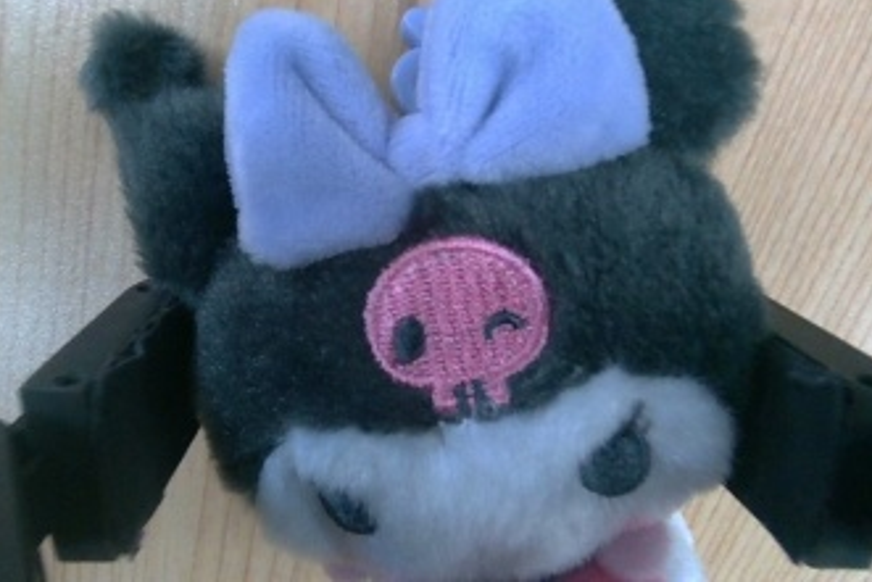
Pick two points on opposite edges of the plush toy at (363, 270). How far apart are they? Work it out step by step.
Real span ≈ 7.3 cm
Endpoints: (154, 277), (747, 260)
Span in the image = √((747 - 154)² + (277 - 260)²) = 593 px
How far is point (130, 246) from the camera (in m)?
0.103
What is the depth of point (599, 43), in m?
0.062
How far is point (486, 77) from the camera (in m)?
0.062
